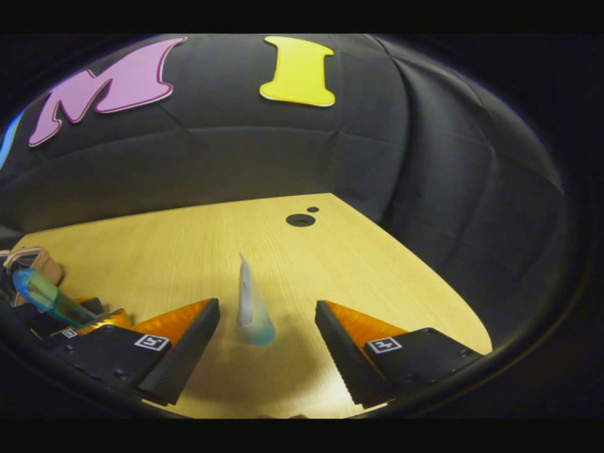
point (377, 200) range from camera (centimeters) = 63.5
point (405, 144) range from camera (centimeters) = 50.8
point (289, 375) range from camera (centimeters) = 10.7
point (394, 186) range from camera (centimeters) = 62.7
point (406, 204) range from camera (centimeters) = 59.9
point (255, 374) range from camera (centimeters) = 10.2
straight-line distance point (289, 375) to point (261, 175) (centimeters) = 40.9
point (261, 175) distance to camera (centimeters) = 40.6
